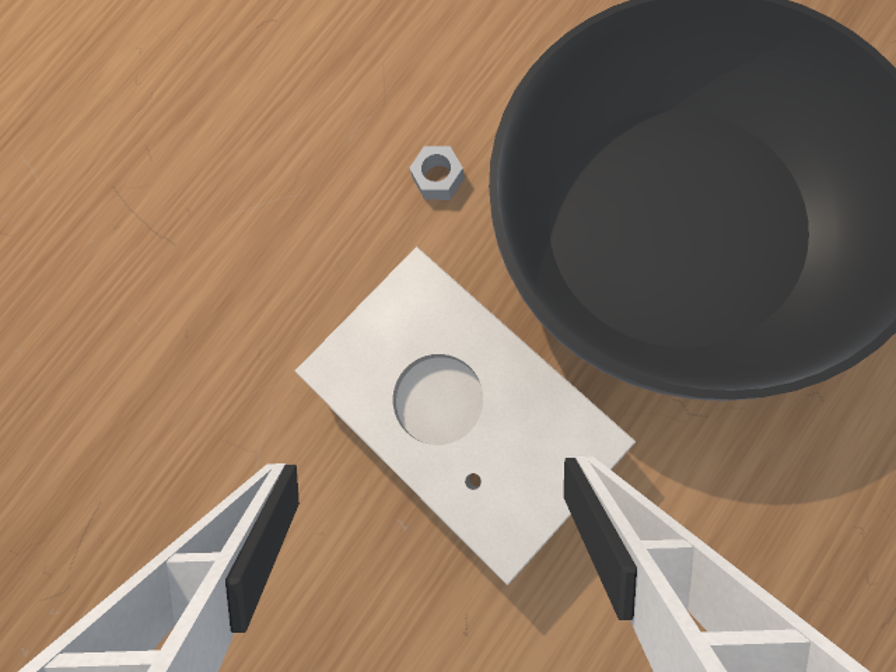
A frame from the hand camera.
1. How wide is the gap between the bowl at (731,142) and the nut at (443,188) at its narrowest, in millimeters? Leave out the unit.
25
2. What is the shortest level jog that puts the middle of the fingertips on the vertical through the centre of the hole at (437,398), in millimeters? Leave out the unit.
26
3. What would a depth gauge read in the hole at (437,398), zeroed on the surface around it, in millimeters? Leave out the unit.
7
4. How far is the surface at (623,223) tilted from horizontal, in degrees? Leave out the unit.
0
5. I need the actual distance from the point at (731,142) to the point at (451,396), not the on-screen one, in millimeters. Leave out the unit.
152
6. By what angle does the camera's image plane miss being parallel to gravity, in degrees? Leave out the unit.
77
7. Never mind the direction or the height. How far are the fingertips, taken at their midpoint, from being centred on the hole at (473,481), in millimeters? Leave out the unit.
5
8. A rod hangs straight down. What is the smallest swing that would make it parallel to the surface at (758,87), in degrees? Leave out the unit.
42
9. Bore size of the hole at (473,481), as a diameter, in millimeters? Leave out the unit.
5
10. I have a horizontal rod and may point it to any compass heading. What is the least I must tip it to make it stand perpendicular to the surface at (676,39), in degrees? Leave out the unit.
23
